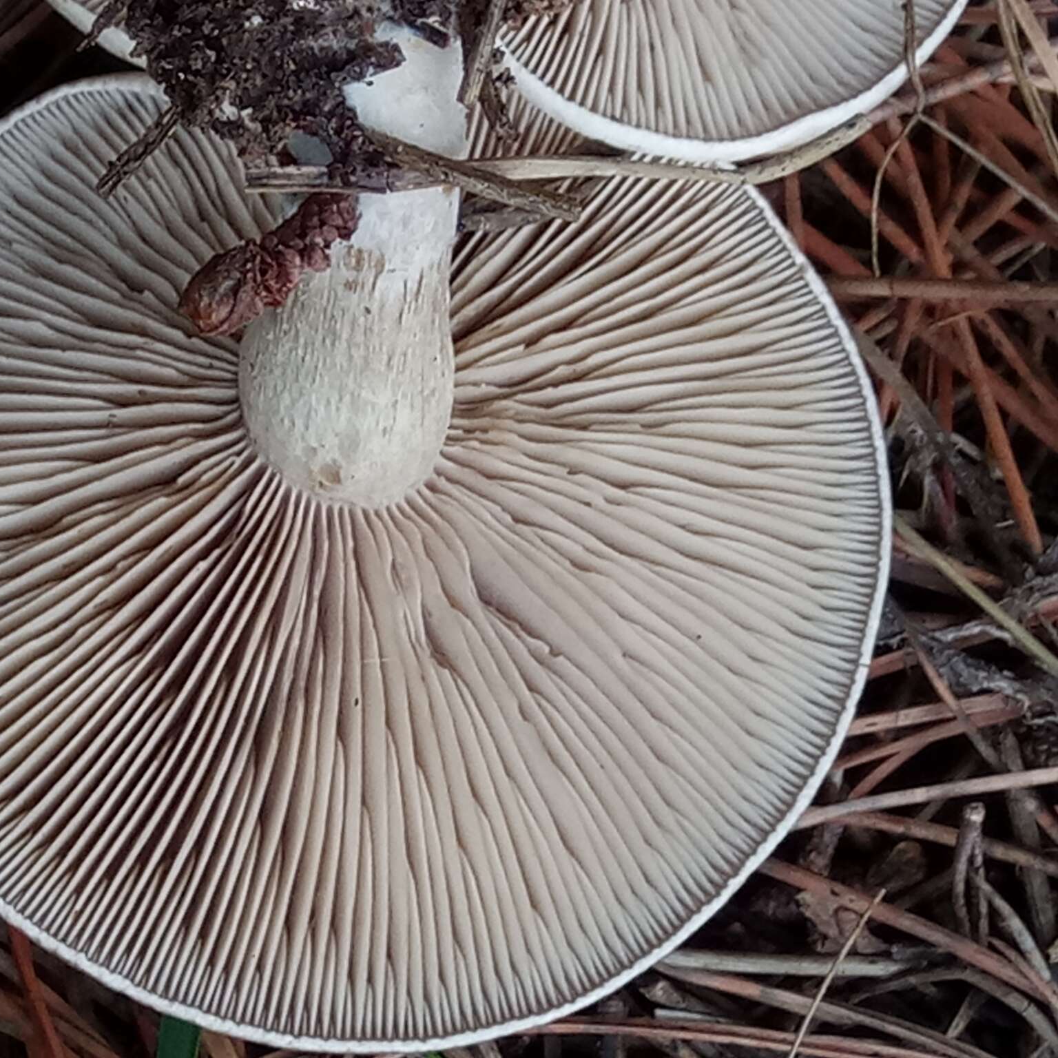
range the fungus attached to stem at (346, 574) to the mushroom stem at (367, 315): 2.1 cm
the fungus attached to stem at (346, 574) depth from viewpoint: 15.7 cm
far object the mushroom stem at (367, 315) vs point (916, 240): point (916, 240)
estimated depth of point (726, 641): 16.4 cm
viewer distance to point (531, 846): 15.7 cm
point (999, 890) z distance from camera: 19.0 cm
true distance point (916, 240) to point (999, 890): 6.2 cm
